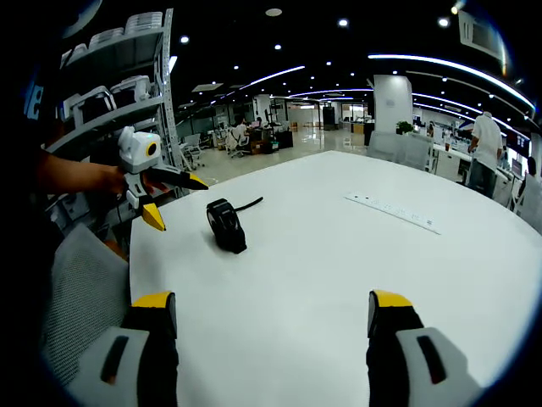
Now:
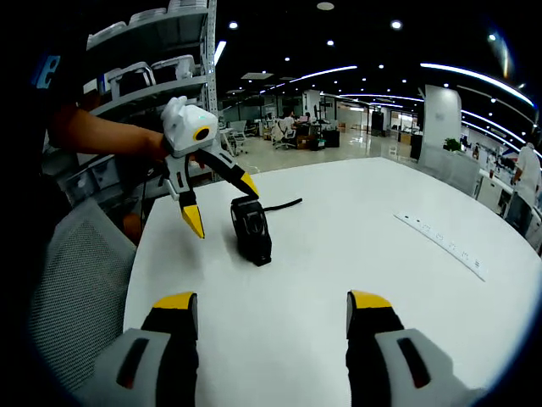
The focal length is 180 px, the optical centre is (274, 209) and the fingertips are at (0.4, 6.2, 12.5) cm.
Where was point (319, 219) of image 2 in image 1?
[280, 211]
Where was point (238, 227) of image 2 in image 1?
[215, 225]
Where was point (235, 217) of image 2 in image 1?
[211, 218]
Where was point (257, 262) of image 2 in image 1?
[236, 250]
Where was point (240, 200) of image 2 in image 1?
[214, 203]
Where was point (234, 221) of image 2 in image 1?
[210, 222]
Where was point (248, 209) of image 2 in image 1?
[222, 208]
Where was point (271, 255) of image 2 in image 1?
[246, 243]
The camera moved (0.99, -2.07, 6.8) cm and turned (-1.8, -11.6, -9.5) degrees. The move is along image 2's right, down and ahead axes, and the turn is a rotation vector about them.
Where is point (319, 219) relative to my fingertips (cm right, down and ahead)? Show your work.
Same point in image 1: (280, 211)
Lens distortion: small
Corrected for the turn = (280, 211) rotated by (1.8, 11.6, 9.5) degrees = (317, 209)
Disparity in y = 209 − 219 = -10 px
Pixels from centre = 209 − 209 = 0 px
Depth = (focal length × move down − pixels from centre × move ahead) ÷ disparity = (180 × (-2.07) − 0 × 6.8) ÷ (-10) = (-372.6 − 0) ÷ (-10) = -372.6 ÷ (-10) = 37.3 cm
Right of the camera ≈ 9.6 cm
Down from the camera ≈ 2.0 cm
From the fingertips = (right, down, depth) − fingertips = (9.6, 2.0, 37.3) − (0.4, 6.2, 12.5) = (9.2, -4.2, 24.8) cm
Between the fingers? no
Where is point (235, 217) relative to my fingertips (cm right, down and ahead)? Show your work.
Same point in image 1: (211, 218)
Lens distortion: too large to triangulate
Depth by eye ≈ 27.4 cm
Right of the camera ≈ -6.2 cm
Down from the camera ≈ 1.2 cm
From the fingertips = (right, down, depth) − fingertips = (-6.2, 1.2, 27.4) − (0.4, 6.2, 12.5) = (-6.6, -5.0, 14.9) cm
Between the fingers? no
